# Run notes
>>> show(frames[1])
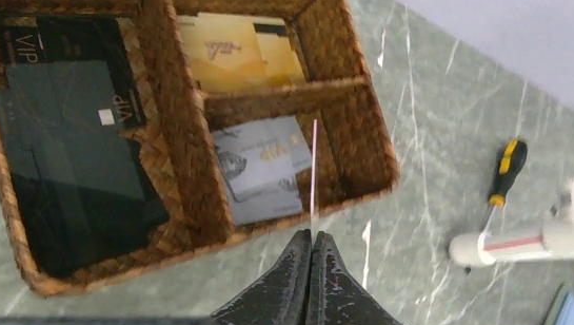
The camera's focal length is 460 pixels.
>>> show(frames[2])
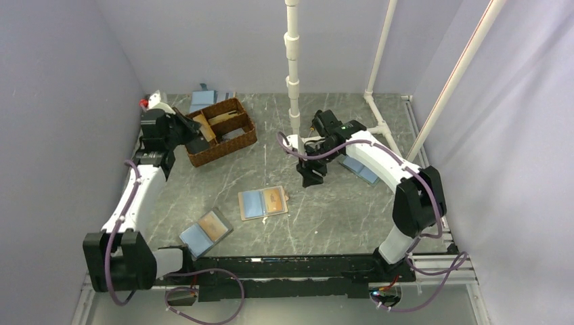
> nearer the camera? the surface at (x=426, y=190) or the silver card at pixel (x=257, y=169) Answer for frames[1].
the silver card at pixel (x=257, y=169)
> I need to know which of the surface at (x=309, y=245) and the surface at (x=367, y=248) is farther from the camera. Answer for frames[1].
the surface at (x=367, y=248)
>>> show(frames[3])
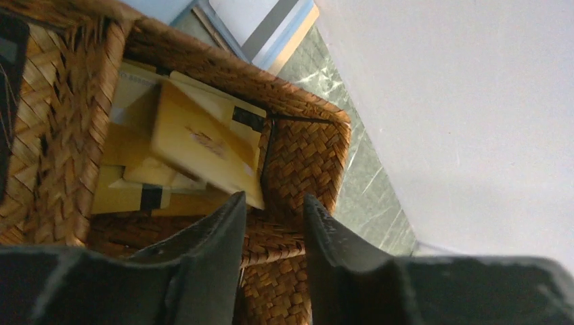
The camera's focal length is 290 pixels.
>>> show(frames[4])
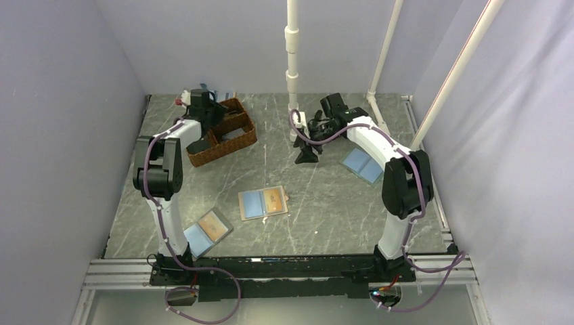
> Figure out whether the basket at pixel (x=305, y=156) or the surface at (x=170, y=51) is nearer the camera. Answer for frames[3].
the surface at (x=170, y=51)
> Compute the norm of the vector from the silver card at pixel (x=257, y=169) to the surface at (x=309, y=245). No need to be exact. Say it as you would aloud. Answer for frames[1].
twenty-seven centimetres
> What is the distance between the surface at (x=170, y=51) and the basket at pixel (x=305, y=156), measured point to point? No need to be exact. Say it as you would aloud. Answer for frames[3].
thirteen centimetres
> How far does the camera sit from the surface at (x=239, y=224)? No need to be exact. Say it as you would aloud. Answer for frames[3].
fourteen centimetres
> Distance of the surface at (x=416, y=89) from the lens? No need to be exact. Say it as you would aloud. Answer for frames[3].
twenty-eight centimetres
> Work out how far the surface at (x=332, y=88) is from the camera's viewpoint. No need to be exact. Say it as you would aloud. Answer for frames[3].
thirty-one centimetres
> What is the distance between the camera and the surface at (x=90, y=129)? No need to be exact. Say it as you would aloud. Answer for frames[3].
nine centimetres
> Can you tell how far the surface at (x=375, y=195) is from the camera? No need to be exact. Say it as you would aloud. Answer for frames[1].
thirty-five centimetres
